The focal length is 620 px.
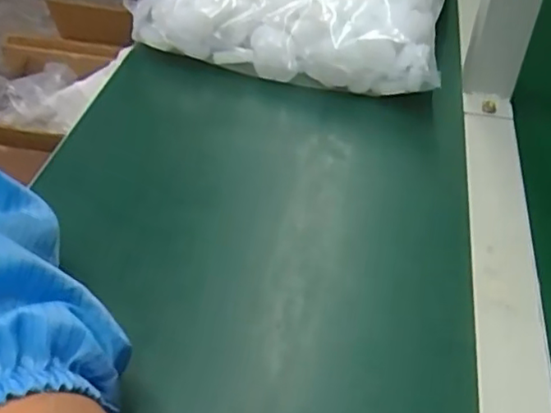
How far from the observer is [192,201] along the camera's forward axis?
1.407ft

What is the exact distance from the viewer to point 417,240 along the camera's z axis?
40.2cm

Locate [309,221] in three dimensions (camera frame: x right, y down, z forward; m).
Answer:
(0.023, 0.010, 0.417)

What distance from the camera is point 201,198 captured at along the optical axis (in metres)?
0.435

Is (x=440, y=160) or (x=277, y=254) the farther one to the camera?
(x=440, y=160)

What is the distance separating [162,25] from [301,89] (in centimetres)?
12.6

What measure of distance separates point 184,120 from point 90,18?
25.78 inches

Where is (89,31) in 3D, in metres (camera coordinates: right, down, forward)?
(-0.310, -0.292, 1.046)

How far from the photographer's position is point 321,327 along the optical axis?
1.147 feet

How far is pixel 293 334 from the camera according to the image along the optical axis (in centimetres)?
34.4

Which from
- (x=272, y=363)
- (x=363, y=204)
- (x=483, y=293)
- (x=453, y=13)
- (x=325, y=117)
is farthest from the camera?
(x=453, y=13)

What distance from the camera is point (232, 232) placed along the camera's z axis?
1.338 feet

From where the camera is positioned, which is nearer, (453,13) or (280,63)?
(280,63)

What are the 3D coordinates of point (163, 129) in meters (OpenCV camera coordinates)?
(-0.087, -0.060, 0.489)

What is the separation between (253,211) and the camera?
0.424 metres

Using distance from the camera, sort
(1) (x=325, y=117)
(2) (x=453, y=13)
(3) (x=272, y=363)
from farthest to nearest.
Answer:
(2) (x=453, y=13) > (1) (x=325, y=117) > (3) (x=272, y=363)

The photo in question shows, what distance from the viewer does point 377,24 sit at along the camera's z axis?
49.2 centimetres

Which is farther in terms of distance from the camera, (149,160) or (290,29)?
(290,29)

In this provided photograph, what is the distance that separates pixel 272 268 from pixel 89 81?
547 millimetres

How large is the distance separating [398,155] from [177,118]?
179mm

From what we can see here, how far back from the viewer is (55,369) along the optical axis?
9.46 inches

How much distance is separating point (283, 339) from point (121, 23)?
0.809 m

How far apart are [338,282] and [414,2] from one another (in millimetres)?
254
